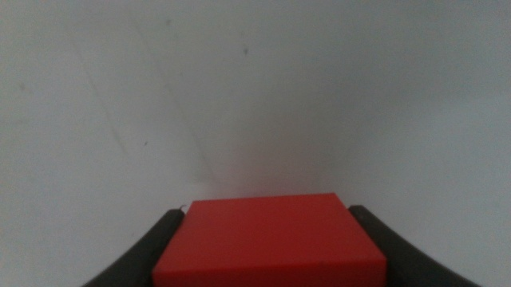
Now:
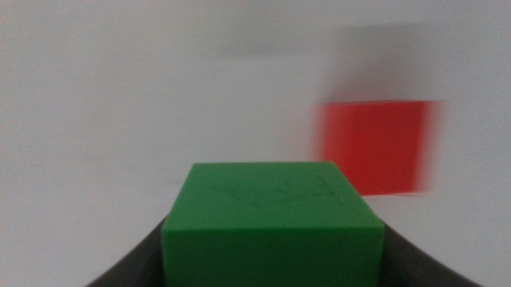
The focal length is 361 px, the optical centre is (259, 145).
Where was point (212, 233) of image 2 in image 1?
moved
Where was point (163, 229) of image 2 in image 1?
on the gripper
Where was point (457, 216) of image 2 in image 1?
out of view
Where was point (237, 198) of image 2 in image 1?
moved
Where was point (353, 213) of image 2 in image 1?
on the gripper
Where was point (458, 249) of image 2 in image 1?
out of view
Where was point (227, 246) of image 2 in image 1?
moved
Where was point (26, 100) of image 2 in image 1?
out of view
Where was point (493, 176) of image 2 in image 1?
out of view
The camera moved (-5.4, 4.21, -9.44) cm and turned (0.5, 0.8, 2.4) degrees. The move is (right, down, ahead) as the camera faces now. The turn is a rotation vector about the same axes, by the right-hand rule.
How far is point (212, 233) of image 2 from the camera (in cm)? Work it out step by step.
In image 1: it moved, so can't triangulate
Depth by eye ≈ 9.2 cm
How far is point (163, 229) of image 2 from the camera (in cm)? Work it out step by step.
In image 1: it moves with the camera, so can't triangulate
Depth by eye ≈ 9.2 cm
